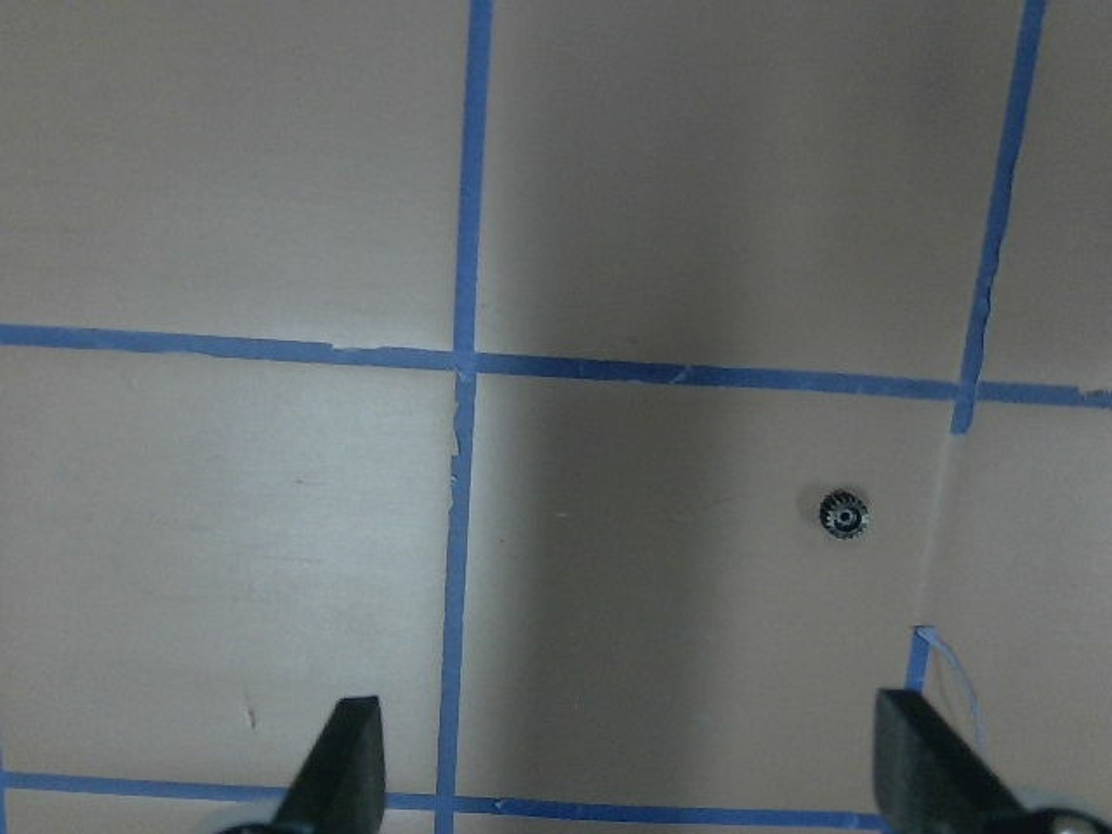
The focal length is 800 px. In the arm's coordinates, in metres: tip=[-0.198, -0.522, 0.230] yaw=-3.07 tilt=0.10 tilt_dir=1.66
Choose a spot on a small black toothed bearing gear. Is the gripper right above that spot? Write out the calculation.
Small black toothed bearing gear: at (843, 513)
Going straight down, the gripper lands at: (585, 439)
Error right in the picture ≈ 0.129 m
Error up in the picture ≈ -0.038 m
Picture right, in the arm's axes = (cos(yaw), sin(yaw)) = (cos(-3.07), sin(-3.07)) = (-0.997, -0.072)
Picture up, in the arm's axes = (-sin(yaw), cos(yaw)) = (0.072, -0.997)
Move = error right * picture right + error up * picture up = 0.129 * (-0.997, -0.072) + (-0.038) * (0.072, -0.997) = (-0.131, 0.029) m
Goal = tip + move = (-0.198, -0.522) + (-0.131, 0.029) = (-0.329, -0.493) m
Length of the move = sqrt((-0.131)^2 + 0.029^2) = 0.134 m
Lined up (within 0.02 m)? 0.134 >= 0.02, so no
